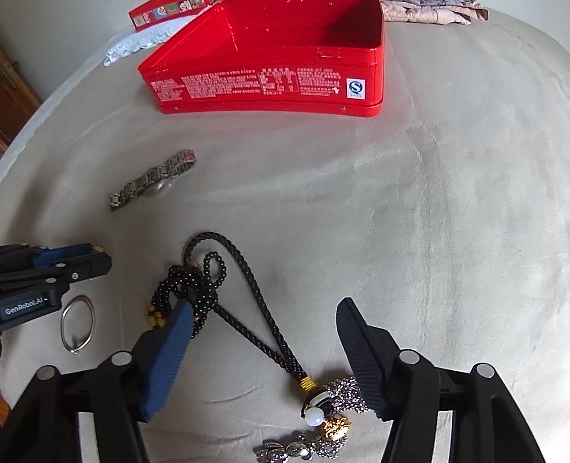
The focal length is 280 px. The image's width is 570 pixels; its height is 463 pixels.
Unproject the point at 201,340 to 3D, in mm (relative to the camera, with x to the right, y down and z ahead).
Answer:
(-50, 67, 157)

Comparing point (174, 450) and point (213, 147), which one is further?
point (213, 147)

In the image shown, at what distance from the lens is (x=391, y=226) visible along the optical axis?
0.173 m

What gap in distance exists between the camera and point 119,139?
0.925 ft

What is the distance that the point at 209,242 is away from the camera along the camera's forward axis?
0.188 metres

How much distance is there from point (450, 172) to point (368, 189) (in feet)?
0.231

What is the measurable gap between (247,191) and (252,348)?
0.112m

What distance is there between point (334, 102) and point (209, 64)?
0.386 feet

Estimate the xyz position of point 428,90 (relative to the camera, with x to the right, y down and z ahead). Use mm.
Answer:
(151, -144, 234)

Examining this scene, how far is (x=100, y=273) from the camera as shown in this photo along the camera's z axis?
0.183m

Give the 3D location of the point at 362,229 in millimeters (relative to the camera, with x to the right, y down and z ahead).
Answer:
(50, -1, 175)

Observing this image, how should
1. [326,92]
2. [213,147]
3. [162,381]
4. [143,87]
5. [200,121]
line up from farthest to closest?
1. [143,87]
2. [200,121]
3. [213,147]
4. [326,92]
5. [162,381]

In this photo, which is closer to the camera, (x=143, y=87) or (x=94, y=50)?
(x=143, y=87)

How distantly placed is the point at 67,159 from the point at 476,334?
1.581ft

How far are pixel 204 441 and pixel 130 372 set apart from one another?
0.356 ft

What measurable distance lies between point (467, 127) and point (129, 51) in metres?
0.656

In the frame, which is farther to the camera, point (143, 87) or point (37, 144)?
point (37, 144)

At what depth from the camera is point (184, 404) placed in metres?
0.138

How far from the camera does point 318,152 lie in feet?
0.698

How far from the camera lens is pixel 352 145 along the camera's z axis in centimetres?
21.1

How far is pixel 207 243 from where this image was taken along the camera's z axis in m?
0.189

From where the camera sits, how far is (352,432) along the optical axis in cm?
11.9

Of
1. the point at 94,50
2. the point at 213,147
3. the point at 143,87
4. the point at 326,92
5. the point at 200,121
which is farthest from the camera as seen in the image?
the point at 94,50
